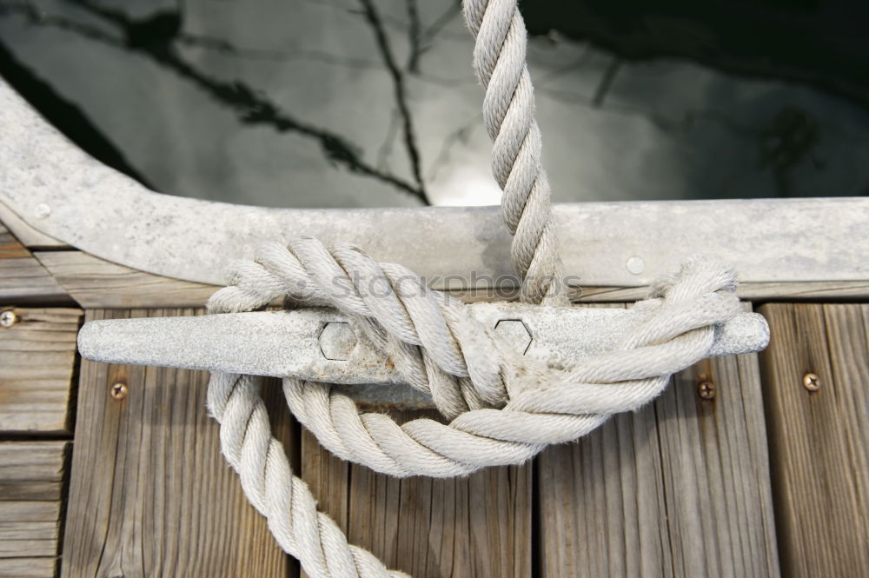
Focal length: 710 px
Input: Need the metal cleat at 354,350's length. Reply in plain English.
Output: 37.5 centimetres.
